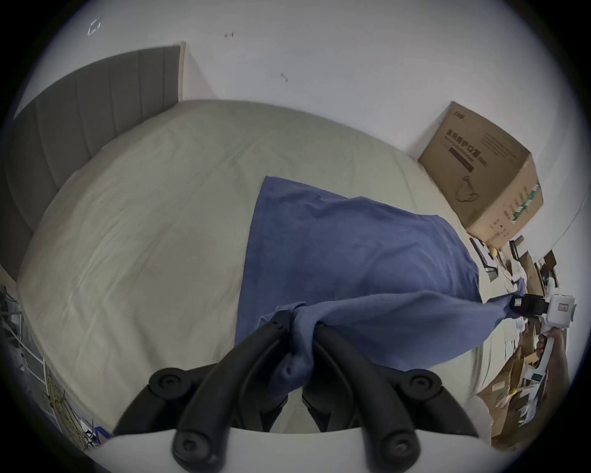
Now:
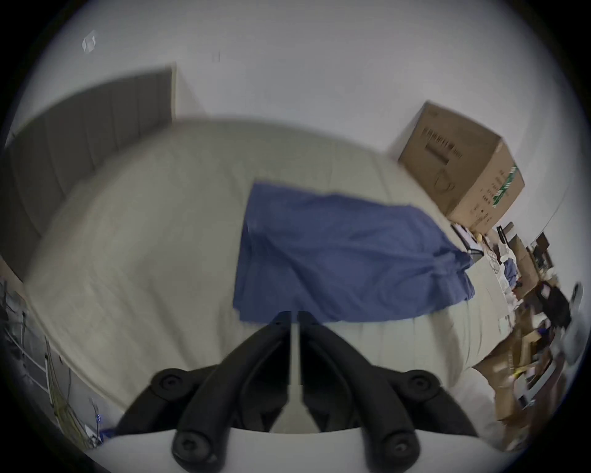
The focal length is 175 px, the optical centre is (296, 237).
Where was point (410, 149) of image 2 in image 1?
[432, 151]
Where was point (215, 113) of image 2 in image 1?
[226, 97]
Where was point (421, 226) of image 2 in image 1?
[445, 241]
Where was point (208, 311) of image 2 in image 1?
[199, 346]
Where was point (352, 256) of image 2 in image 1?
[376, 279]
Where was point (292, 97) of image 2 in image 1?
[311, 84]
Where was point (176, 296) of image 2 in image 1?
[162, 324]
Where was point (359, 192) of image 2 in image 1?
[383, 196]
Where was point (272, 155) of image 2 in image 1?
[286, 146]
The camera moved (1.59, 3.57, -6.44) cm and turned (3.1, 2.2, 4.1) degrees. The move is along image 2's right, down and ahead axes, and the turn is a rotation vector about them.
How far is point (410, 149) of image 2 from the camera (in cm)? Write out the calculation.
In image 1: (432, 151)
Lens distortion: too large to triangulate
Depth by eye ≈ 88.9 cm
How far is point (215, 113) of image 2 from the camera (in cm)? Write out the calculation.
In image 1: (226, 97)
Lens distortion: too large to triangulate
Depth by eye ≈ 79.5 cm
